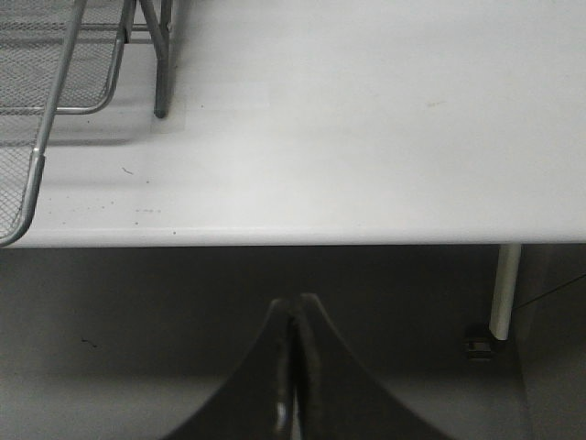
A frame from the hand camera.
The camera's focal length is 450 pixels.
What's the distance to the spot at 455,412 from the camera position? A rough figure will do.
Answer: Maybe 986 mm.
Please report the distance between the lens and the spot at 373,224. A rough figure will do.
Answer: About 360 mm from the camera.
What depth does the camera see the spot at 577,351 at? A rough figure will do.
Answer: It's about 711 mm away.
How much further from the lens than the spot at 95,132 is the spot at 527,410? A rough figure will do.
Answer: by 578 mm
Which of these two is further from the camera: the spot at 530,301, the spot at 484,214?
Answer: The spot at 530,301 is farther.
